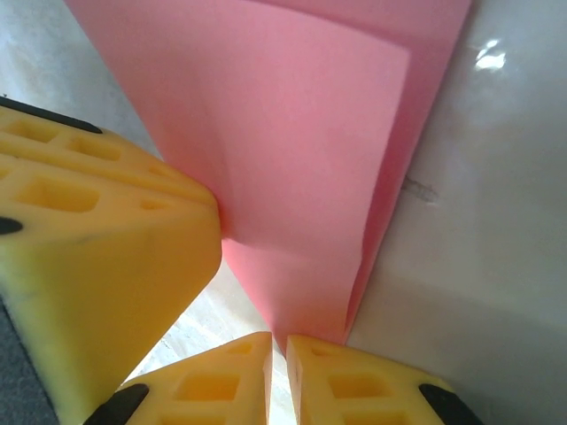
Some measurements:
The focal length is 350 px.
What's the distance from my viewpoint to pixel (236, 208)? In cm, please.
7.7
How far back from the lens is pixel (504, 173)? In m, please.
0.047
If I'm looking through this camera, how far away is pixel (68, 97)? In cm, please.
12.0
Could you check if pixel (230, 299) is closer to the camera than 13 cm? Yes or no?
yes
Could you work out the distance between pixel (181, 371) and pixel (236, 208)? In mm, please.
35
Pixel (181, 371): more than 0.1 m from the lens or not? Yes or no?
no
